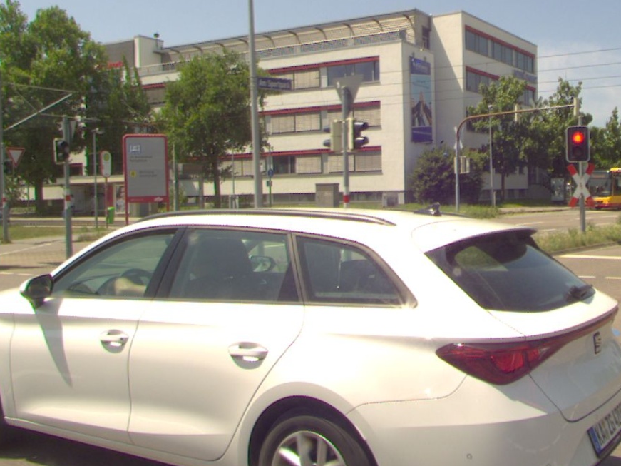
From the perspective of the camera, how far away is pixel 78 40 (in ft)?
192

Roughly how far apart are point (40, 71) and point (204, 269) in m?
53.9

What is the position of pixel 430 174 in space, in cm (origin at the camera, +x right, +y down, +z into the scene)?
(848, -397, 4842)

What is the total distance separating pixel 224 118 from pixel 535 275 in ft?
144

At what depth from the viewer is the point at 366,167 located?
52.0 metres

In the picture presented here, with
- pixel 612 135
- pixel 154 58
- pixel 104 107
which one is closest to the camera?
pixel 104 107

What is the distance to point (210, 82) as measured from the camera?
44240mm

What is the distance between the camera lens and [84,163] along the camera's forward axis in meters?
69.8

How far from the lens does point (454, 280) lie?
2.84m

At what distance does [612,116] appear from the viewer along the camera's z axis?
64.5 m

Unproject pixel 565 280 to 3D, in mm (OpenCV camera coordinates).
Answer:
(1113, 200, 2957)

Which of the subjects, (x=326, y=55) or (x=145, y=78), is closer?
(x=326, y=55)

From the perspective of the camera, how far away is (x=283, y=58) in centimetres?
5574

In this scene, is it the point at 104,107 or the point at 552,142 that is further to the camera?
the point at 104,107

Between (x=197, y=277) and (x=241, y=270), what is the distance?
0.32 metres

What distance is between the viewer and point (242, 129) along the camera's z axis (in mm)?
44171

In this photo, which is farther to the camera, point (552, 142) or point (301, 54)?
point (301, 54)

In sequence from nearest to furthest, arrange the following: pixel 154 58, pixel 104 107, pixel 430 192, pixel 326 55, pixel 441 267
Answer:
pixel 441 267 → pixel 430 192 → pixel 326 55 → pixel 104 107 → pixel 154 58

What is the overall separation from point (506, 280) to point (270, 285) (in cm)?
139

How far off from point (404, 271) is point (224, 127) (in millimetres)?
45141

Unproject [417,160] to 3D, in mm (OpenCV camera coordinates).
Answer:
(8086, -5188, 51796)

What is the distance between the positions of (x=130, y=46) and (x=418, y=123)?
102ft

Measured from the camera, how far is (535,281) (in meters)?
2.81
